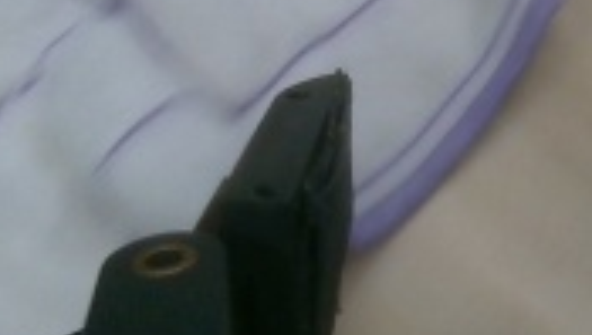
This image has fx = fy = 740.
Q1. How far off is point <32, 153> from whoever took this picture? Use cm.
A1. 17.9 cm

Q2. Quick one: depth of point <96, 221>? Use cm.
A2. 17.2 cm

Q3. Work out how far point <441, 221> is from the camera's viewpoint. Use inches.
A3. 6.4 in

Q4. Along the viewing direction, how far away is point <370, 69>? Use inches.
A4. 7.0 in

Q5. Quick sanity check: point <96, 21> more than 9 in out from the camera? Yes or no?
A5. no

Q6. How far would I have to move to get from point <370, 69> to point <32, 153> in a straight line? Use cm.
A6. 7.9 cm

